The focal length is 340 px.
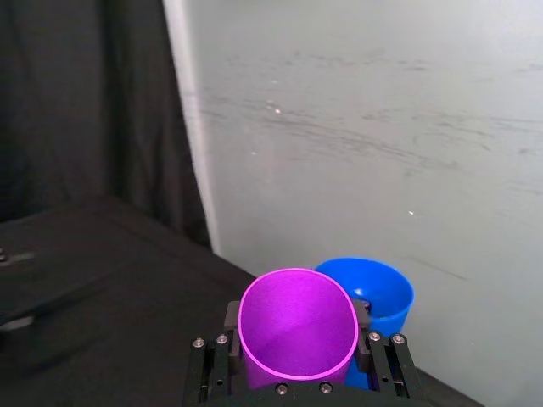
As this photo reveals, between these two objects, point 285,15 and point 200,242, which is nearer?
point 285,15

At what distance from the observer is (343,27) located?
559 millimetres

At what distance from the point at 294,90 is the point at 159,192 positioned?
1.571ft

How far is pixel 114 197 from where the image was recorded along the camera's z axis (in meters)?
0.774

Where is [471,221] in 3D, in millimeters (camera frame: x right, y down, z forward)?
(311, 27, 515)

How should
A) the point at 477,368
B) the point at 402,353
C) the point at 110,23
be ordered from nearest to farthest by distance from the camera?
1. the point at 402,353
2. the point at 477,368
3. the point at 110,23

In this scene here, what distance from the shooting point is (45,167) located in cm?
73.7

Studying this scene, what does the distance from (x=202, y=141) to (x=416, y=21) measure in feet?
2.098

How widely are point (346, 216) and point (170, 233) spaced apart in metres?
0.350

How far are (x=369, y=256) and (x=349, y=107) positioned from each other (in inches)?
11.73

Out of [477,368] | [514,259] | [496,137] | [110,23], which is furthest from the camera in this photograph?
[110,23]

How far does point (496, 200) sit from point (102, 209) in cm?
73.2

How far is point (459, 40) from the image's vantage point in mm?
449

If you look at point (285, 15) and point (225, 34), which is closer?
point (285, 15)

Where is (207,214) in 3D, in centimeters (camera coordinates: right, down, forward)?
(-19.6, 3.1, 103.7)

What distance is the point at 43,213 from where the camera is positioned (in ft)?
2.313

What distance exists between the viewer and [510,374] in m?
0.555

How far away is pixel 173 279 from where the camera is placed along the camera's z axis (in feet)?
1.636

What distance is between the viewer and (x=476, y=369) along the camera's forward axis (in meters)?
0.596

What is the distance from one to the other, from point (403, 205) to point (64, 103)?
0.727 metres

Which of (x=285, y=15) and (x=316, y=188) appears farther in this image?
(x=316, y=188)

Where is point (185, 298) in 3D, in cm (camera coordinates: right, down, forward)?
(-11.8, 13.1, 45.9)

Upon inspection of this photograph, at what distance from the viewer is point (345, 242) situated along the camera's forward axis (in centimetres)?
71.0
